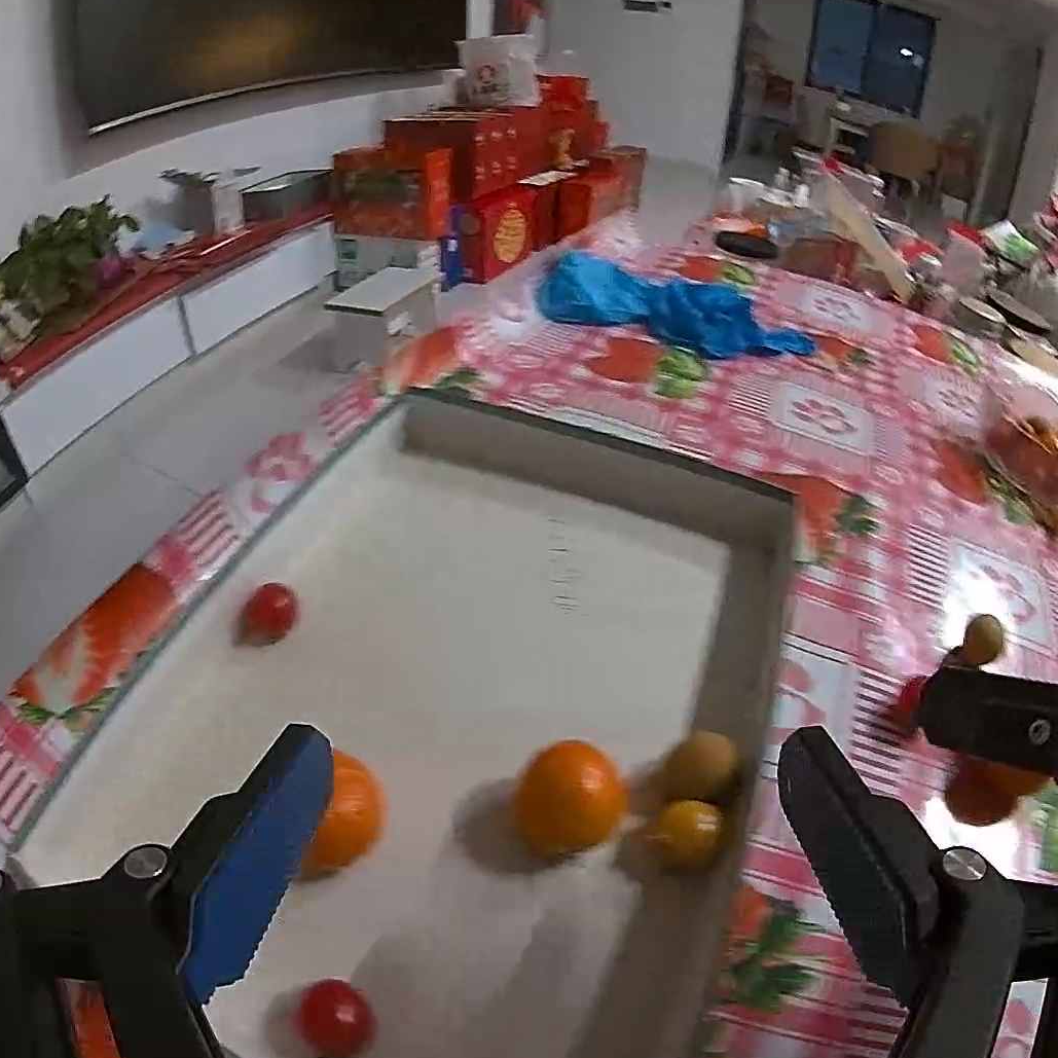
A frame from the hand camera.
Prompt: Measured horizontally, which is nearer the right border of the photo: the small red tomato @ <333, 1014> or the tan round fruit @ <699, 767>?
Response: the tan round fruit

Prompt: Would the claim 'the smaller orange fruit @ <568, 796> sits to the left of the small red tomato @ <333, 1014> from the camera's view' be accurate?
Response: no

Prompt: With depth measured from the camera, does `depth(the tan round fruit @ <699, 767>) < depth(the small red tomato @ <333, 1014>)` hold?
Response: no

